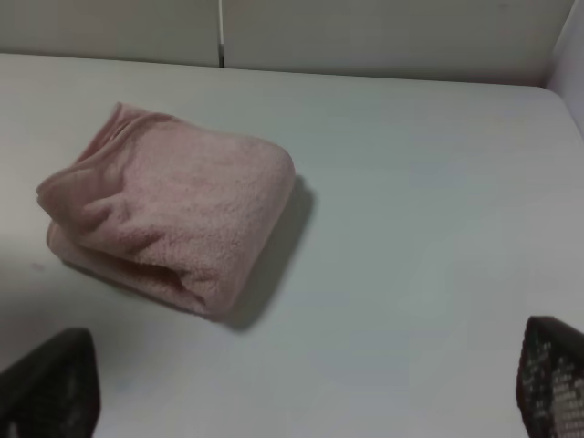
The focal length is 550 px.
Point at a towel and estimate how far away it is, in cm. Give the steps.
Position in the image: (174, 210)
Opposite edges: (71, 164), (266, 242)
Size in pixels = √((266 − 71)² + (242 − 164)²) = 210 px
Actual size ≈ 16.1 cm
Depth = focal length × actual size / size in pixels = 550 × 16.1 / 210 = 42.2 cm
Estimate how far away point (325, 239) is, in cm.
48.3
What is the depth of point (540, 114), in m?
0.635
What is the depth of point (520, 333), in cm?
43.2
